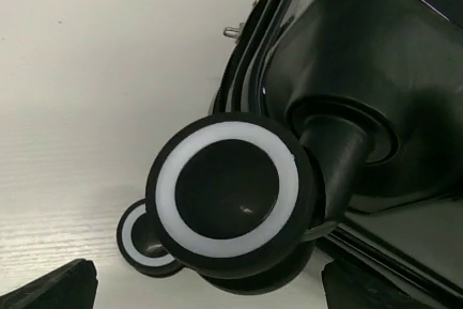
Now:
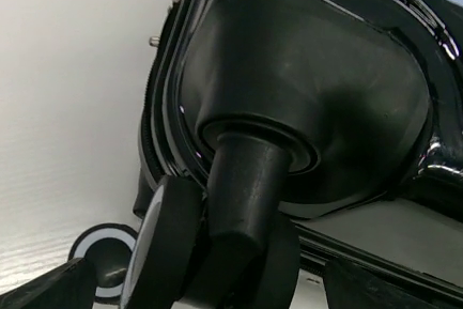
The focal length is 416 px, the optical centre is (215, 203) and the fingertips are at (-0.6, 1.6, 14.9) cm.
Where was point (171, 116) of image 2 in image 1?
[252, 97]
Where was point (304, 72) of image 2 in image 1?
[401, 67]
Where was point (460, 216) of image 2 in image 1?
out of view
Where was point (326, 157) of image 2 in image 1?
[403, 151]
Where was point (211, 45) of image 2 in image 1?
[311, 34]
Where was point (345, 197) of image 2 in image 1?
[412, 193]
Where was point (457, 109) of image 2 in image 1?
out of view
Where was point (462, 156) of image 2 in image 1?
out of view
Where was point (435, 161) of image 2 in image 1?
out of view
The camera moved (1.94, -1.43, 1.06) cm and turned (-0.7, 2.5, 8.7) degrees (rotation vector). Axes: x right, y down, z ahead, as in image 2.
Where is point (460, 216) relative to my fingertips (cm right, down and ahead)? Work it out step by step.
Same point in image 1: out of view, so can't triangulate
Depth ≈ 15.4 cm
Right of the camera ≈ 9.3 cm
Down from the camera ≈ 0.5 cm
Offset = (right, down, depth) - fingertips = (9.3, 0.5, 15.4) - (-0.6, 1.6, 14.9) = (9.9, -1.1, 0.5) cm
Would the fingertips close on that exact spot? no
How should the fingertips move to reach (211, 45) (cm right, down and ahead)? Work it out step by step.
Same point in image 1: (311, 34)
Lens distortion: small
Without the rotation = (311, 34) rotated by (0.7, -2.5, -8.7) degrees = (266, 18)
Parallax in x = 266 - 211 = 55 px
Pixels from centre = 266 - 215 = 51 px
Depth = (focal length * move right - pixels from centre * move ahead) / parallax = (416 * 1.94 - 51 * 1.06) / 55 = (807.04 - 54.06) / 55 = 752.98 / 55 = 13.7 cm
Right of the camera = (x - centre x) * depth / focal length = (211 - 215) * 13.7 / 416 = -0.1 cm
Down from the camera = (y - centre y) * depth / focal length = (45 - 203) * 13.7 / 416 = -5.2 cm
Offset = (right, down, depth) - fingertips = (-0.1, -5.2, 13.7) - (-0.6, 1.6, 14.9) = (0.5, -6.8, -1.2) cm
Would the fingertips close on that exact spot? no
